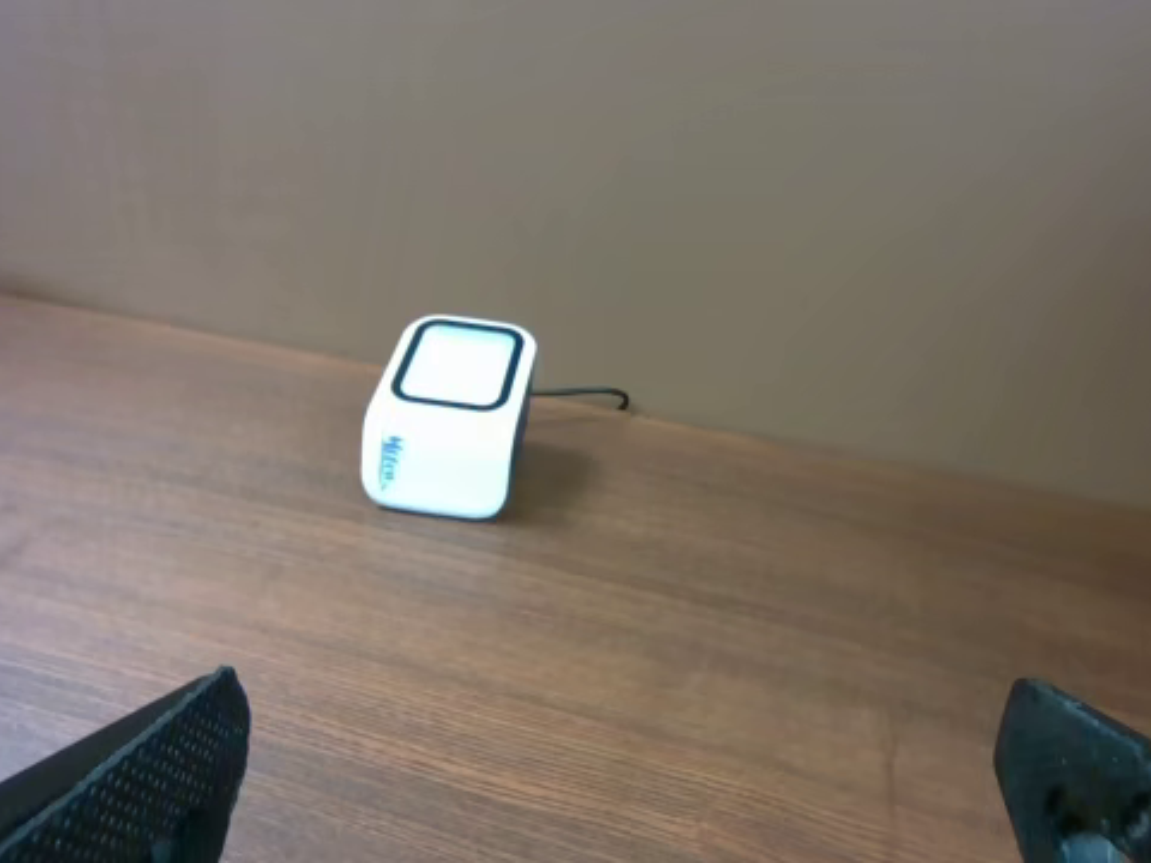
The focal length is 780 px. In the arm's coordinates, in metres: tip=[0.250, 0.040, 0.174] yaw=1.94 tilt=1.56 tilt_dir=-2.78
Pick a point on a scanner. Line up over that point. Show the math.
Scanner: pixel (452, 418)
Where the gripper would land: below the picture
Error right in the picture ≈ -0.086 m
Error up in the picture ≈ 0.345 m
Picture right, in the arm's axes = (cos(yaw), sin(yaw)) = (cos(1.94), sin(1.94)) = (-0.361, 0.933)
Picture up, in the arm's axes = (-sin(yaw), cos(yaw)) = (-0.933, -0.361)
Move = error right × picture right + error up × picture up = -0.086 × (-0.361, 0.933) + 0.345 × (-0.933, -0.361) = (-0.291, -0.205) m
Goal = tip + move = (0.250, 0.040) + (-0.291, -0.205) = (-0.041, -0.165) m
Distance to move = √((-0.291)² + (-0.205)²) = 0.356 m
Lined up to begin with (within 0.02 m)? 0.356 ≥ 0.02, so no
